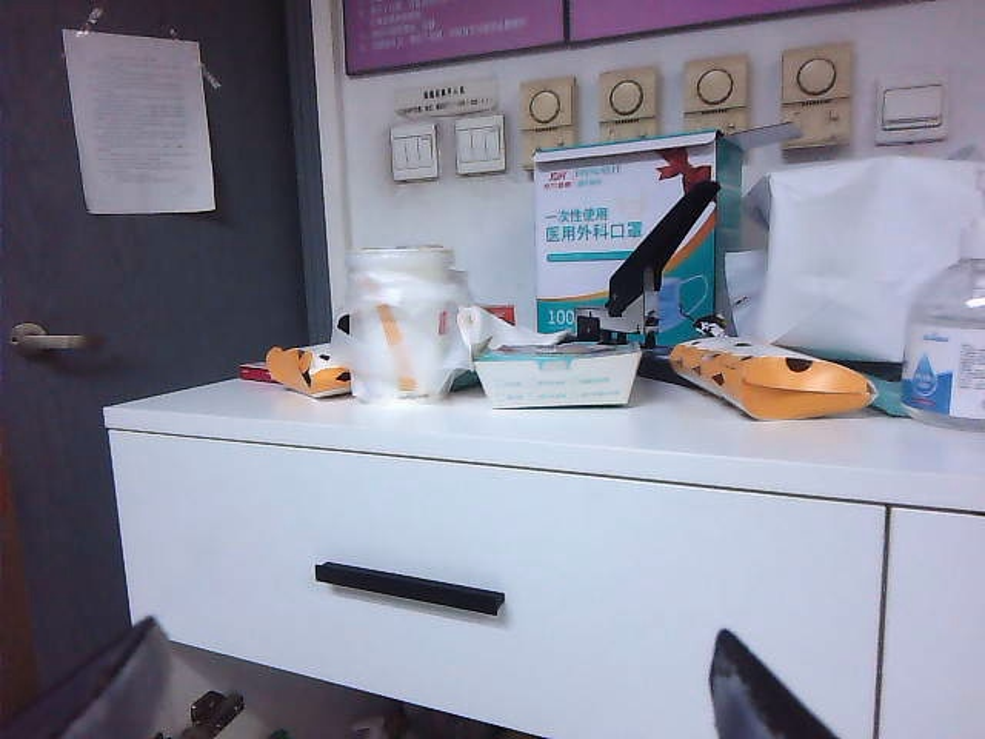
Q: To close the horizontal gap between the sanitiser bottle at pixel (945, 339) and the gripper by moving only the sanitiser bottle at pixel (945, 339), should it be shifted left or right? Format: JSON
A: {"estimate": "left"}
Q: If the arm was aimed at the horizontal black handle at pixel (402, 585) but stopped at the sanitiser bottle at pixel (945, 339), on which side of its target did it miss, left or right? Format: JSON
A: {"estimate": "right"}
